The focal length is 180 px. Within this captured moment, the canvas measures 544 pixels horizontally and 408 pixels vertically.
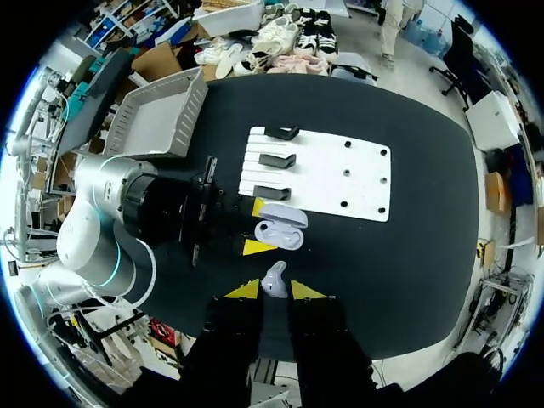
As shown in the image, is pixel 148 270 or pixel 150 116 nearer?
pixel 148 270

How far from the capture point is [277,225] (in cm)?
18.1

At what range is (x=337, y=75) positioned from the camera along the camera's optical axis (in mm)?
858

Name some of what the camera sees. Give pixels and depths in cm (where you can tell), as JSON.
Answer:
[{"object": "small pale earbud", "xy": [274, 277]}, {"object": "white board", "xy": [340, 174], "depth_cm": 31.9}]

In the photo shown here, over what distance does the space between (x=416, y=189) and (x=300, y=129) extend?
0.287 m

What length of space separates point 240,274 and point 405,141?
0.473 m

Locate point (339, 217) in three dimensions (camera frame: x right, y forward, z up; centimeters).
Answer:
(12.1, 32.5, -0.7)

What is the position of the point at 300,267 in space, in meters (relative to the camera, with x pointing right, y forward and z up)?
(0.047, 0.331, -0.103)

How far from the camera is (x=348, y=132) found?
328mm

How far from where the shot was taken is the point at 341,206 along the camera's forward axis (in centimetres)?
31.8

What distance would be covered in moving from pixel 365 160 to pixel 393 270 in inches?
9.35

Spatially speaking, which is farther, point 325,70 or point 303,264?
point 325,70

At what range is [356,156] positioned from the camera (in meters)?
0.316

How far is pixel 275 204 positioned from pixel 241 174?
0.195 m

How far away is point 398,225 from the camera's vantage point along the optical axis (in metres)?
0.307

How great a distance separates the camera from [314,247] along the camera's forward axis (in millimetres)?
330

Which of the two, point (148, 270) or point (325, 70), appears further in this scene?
point (325, 70)

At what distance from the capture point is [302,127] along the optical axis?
1.120ft
